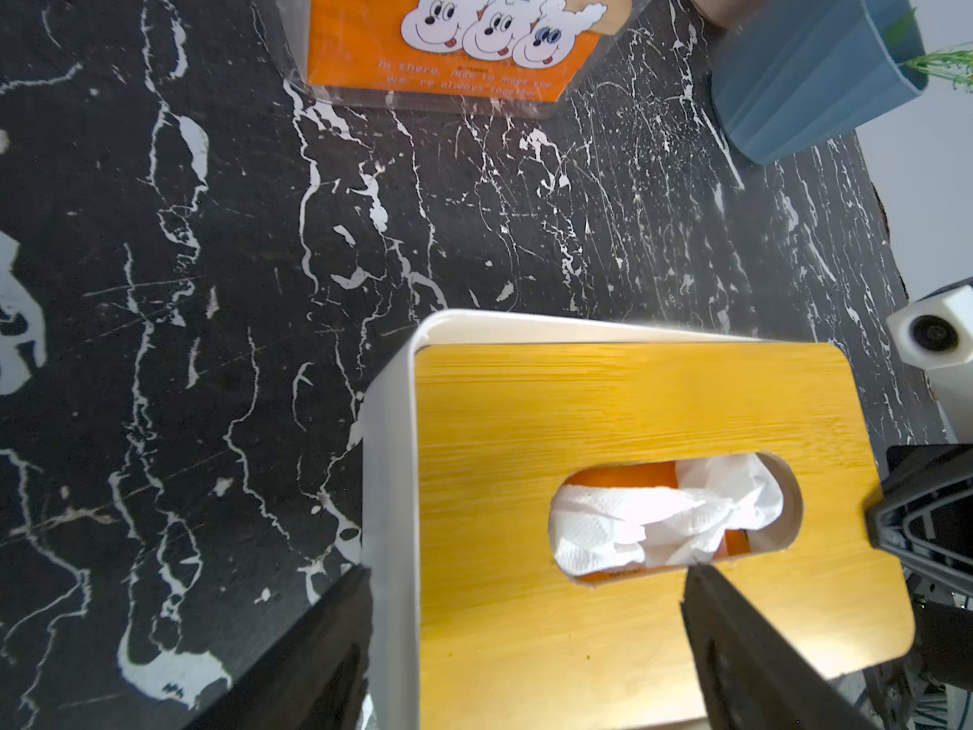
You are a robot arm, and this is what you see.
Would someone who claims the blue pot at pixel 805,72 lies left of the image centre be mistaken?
yes
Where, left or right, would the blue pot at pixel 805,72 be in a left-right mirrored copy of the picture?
left
